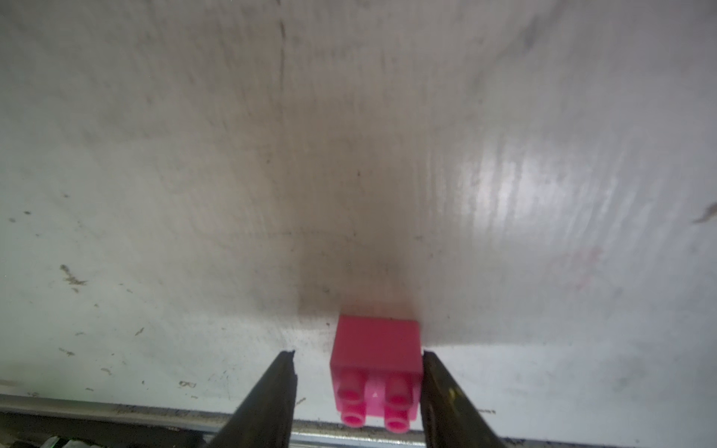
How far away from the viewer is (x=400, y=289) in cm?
9.0

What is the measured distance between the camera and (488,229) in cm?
7.4

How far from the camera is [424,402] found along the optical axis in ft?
0.284

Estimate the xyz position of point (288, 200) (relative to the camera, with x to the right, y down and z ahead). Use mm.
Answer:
(-21, -7, 78)

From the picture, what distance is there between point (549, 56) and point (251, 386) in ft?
0.583

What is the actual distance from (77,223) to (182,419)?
14.7cm

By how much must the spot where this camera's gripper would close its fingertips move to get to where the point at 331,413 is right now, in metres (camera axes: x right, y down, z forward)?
(-0.015, 0.052, 0.048)

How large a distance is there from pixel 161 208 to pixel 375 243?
7.4 centimetres

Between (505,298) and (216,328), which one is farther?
(216,328)

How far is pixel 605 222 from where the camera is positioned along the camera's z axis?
0.069m

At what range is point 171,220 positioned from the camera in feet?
0.288

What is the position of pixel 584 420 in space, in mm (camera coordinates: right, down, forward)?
(107, 86, 116)

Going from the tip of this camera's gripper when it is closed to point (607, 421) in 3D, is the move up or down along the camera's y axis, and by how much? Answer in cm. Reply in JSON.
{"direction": "down", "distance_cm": 3.5}

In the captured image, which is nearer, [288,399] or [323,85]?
[323,85]

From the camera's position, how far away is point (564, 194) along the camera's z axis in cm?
6.6

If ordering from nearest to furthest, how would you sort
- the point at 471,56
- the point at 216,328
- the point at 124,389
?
the point at 471,56
the point at 216,328
the point at 124,389

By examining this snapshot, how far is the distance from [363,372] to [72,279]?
5.29 inches

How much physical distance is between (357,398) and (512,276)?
0.065 meters

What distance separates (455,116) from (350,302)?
2.73 inches

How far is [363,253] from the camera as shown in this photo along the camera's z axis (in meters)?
0.084

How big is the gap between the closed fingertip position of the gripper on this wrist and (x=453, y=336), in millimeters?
39

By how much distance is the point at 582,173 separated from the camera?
0.063 m

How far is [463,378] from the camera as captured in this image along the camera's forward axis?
11.1 cm

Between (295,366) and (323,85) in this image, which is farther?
(295,366)

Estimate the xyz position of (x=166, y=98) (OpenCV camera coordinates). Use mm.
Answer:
(-51, -32, 67)

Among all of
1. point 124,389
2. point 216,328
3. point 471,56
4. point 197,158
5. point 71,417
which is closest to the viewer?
point 471,56

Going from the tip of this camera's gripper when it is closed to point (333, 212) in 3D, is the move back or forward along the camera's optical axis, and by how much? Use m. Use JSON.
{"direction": "back", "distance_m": 0.017}
